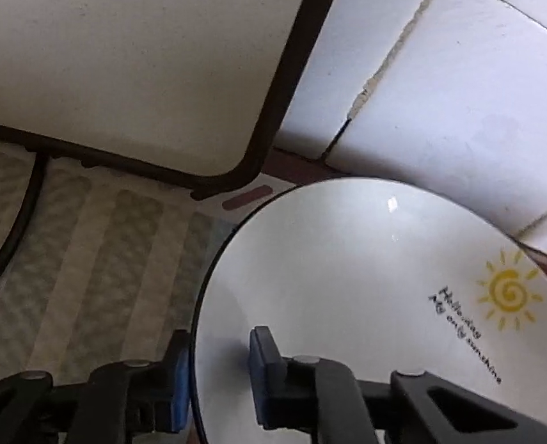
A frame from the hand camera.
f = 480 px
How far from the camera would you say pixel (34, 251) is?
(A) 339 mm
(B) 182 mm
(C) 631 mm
(B)
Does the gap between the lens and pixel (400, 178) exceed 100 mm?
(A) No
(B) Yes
(B)
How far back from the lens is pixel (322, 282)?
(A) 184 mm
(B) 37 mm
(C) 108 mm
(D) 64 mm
(A)
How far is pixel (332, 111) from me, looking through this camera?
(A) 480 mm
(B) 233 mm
(B)
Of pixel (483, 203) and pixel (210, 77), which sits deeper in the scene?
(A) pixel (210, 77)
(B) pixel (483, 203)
(B)
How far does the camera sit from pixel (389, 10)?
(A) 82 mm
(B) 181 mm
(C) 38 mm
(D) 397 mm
(B)
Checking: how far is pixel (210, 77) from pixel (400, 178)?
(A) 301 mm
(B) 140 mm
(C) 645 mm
(B)
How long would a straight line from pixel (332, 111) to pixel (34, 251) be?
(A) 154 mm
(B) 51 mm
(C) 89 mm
(A)
